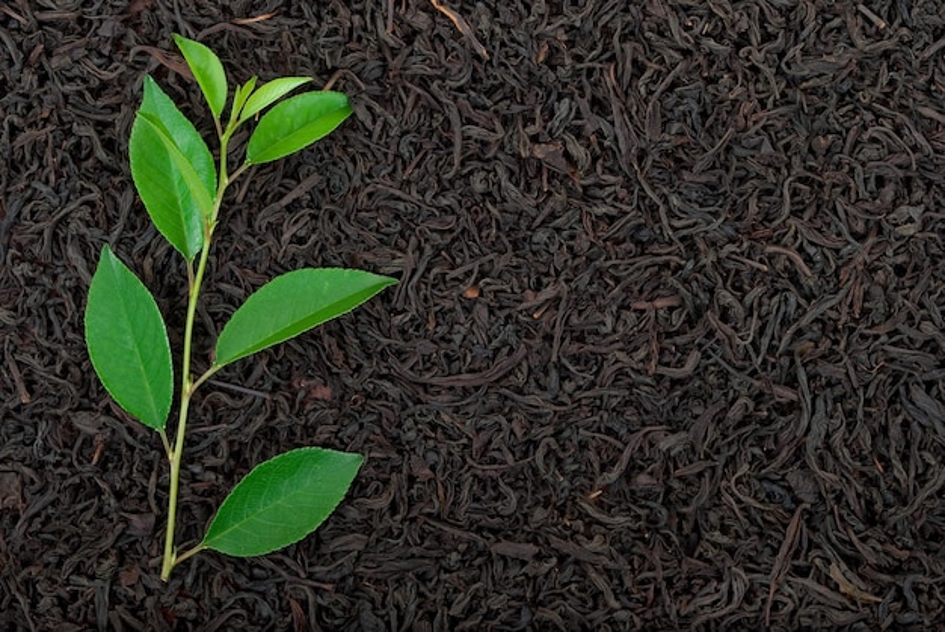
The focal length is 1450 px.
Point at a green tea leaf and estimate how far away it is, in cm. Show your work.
Location: (129, 343)
Edges: (101, 249), (154, 429)
Size in the image = sqrt((154 - 101)^2 + (429 - 249)^2) = 188 px
Physical size: about 4.7 cm
Distance = focal length * physical size / size in the image = 1450 * 4.7 / 188 = 36.2 cm
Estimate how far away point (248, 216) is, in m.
0.380
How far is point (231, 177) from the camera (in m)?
0.375
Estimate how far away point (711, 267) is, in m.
0.381
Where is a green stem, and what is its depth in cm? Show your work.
Location: (184, 364)
Edges: (162, 576), (230, 128)
Size in the image = sqrt((230 - 162)^2 + (576 - 128)^2) = 453 px
Physical size: about 11.5 cm
Distance = focal length * physical size / size in the image = 1450 * 11.5 / 453 = 36.8 cm
